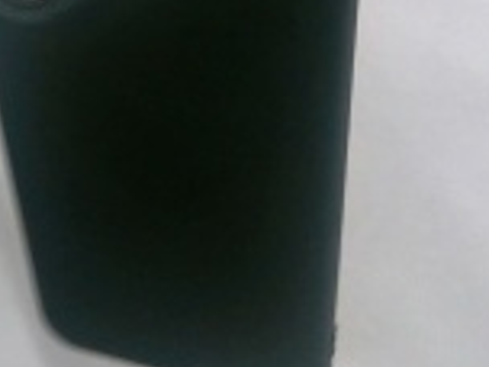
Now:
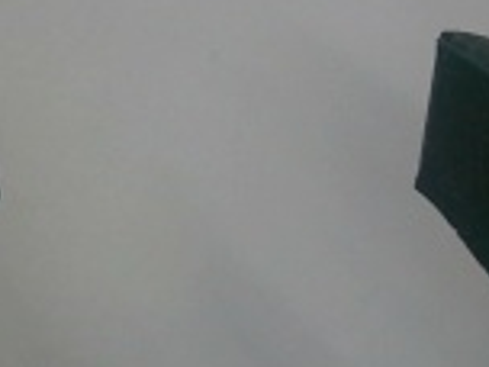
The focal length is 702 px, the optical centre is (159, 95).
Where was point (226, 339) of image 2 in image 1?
out of view
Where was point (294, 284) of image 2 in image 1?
out of view
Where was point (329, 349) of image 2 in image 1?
out of view
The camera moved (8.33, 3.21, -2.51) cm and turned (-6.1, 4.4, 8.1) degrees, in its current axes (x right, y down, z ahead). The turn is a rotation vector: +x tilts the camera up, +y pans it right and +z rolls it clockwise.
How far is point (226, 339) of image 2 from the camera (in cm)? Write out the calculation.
Same point in image 1: out of view, so can't triangulate
Depth ≈ 20.3 cm
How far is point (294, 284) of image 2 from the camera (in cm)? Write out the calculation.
Same point in image 1: out of view, so can't triangulate
Depth ≈ 20.6 cm
